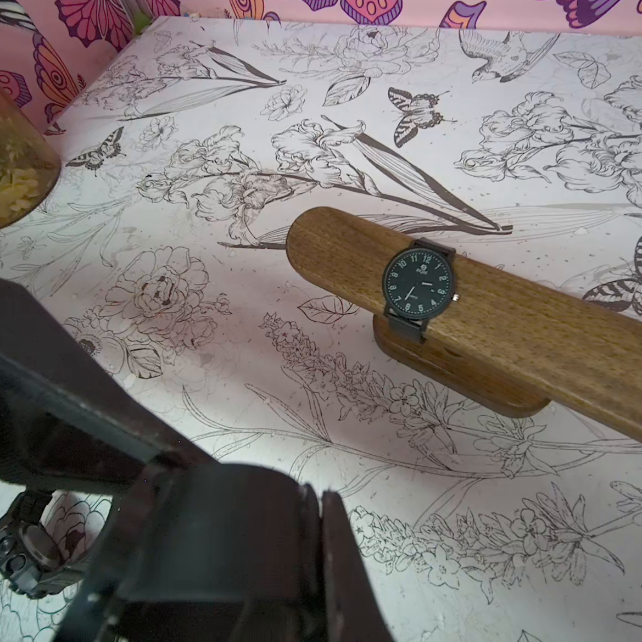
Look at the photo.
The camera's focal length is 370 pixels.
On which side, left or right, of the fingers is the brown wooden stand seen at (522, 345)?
right
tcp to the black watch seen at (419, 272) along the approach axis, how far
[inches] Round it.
5
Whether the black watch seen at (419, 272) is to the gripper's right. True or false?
True
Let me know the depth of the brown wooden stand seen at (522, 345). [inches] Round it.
8
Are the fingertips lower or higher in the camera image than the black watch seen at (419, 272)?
Lower
